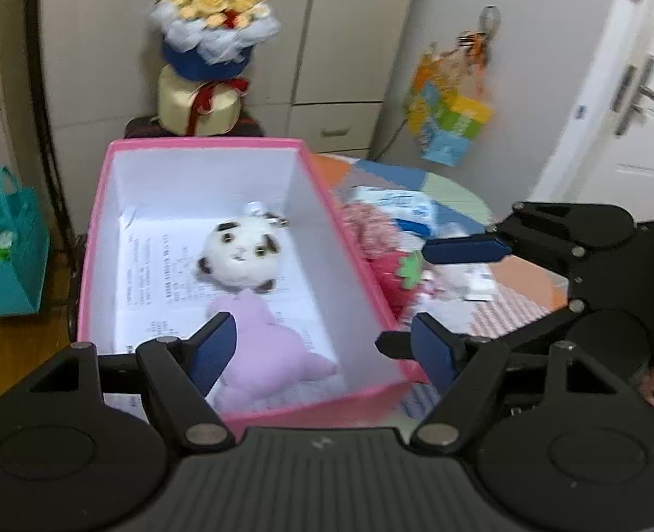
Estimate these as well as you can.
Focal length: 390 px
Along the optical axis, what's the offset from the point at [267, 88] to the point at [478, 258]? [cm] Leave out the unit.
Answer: -80.2
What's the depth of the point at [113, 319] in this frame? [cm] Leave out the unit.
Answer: 32.0
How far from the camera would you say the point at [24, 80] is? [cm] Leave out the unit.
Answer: 81.5
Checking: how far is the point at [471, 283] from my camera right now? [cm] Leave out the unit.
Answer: 45.0
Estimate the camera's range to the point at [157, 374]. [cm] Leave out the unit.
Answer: 8.2
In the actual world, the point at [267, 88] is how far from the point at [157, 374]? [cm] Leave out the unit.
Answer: 109.1
